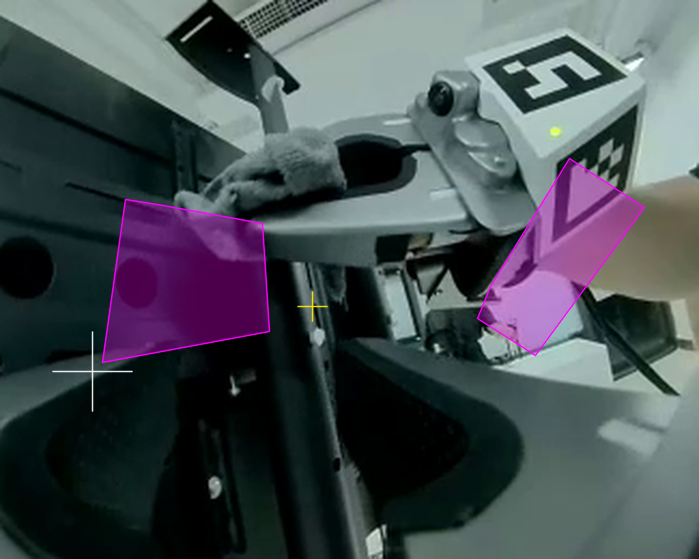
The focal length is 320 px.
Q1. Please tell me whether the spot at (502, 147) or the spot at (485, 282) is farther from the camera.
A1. the spot at (485, 282)

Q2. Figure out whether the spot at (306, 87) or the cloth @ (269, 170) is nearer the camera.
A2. the cloth @ (269, 170)

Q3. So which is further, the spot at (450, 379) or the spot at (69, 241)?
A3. the spot at (69, 241)

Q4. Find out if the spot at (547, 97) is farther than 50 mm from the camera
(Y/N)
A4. Y

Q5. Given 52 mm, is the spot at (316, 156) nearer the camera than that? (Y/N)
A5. N

